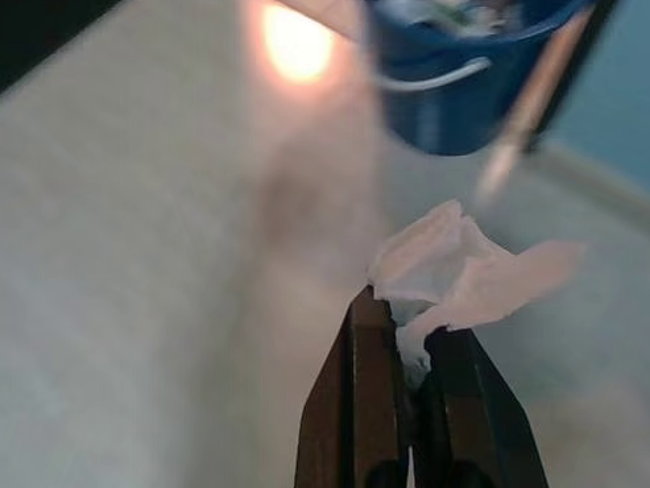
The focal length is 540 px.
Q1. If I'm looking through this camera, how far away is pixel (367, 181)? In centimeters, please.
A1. 81.4 cm

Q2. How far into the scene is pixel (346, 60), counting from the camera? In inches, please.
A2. 35.1 in

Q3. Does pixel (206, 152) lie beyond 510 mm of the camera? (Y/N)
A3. Y

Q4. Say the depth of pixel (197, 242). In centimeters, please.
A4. 81.3 cm

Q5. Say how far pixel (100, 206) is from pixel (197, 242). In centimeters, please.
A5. 17.5 cm

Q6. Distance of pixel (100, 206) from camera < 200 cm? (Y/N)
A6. Y

